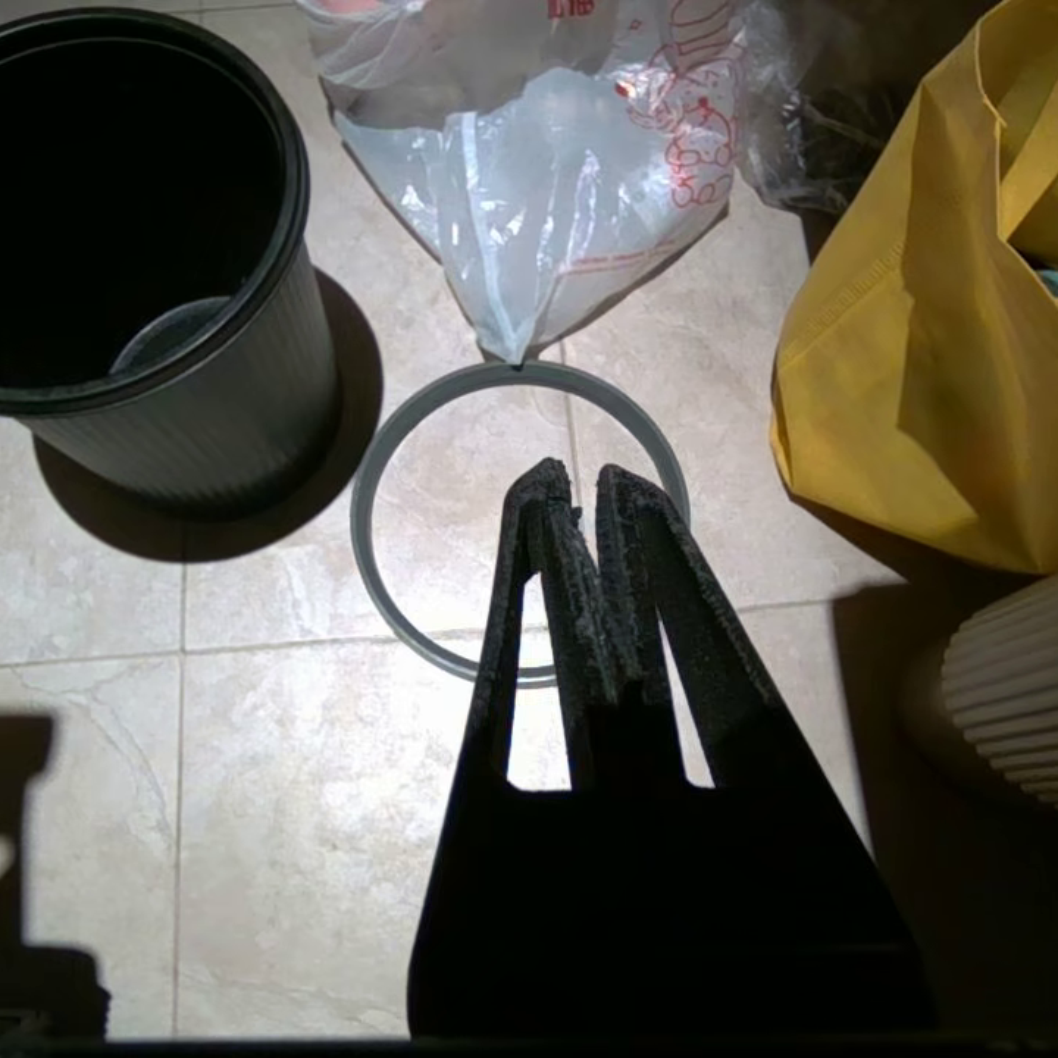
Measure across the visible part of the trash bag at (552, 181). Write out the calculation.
True span ≈ 29.1 cm
Opposite edges: (372, 181), (731, 181)
Span in pixels = 731 - 372 = 359 px
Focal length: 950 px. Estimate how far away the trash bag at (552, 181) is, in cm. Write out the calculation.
Distance = focal length × true span / span in pixels = 950 × 29.1 / 359 = 77.0 cm
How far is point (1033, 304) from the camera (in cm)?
41.9
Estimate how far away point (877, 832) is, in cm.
64.7
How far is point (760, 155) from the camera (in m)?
0.79
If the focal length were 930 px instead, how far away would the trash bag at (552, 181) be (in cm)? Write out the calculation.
Distance = focal length × true span / span in pixels = 930 × 29.1 / 359 = 75.4 cm
